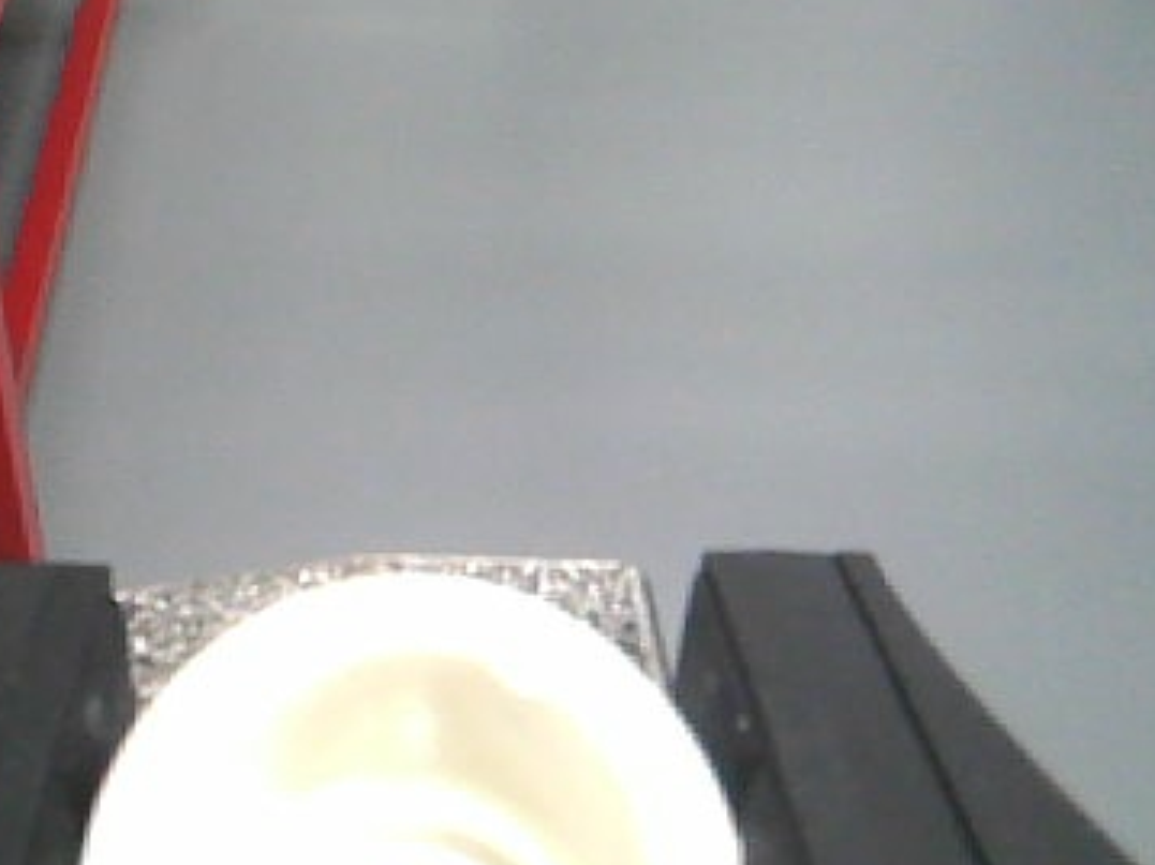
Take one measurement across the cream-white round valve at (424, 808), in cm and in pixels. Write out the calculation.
Physical size ≈ 4.1 cm
Edges: (94, 808), (728, 808)
Apparent size = 728 - 94 = 634 px
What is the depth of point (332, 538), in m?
1.55
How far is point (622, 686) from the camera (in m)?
0.13
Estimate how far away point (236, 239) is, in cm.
190.2
